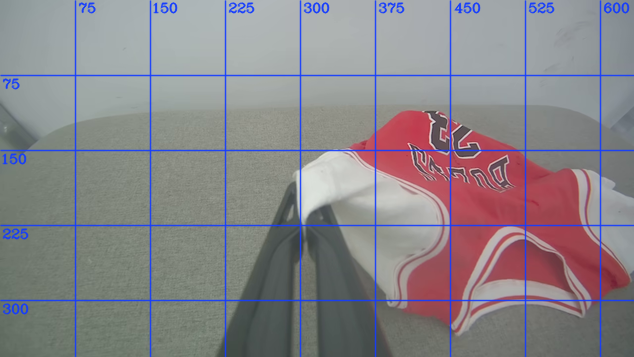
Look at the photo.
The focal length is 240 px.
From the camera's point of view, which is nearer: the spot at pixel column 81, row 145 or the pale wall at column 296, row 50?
The spot at pixel column 81, row 145, I think.
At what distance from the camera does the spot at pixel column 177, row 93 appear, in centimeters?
55.9 centimeters, roughly.
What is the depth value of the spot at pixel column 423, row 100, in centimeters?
The depth is 65.3 centimeters.
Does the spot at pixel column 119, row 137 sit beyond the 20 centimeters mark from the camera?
yes
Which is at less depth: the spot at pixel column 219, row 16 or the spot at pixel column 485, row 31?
That would be the spot at pixel column 219, row 16.
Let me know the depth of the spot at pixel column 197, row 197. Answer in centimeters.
27.5 centimeters or so.
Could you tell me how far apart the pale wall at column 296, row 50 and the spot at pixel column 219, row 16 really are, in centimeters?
They're about 16.4 centimeters apart.
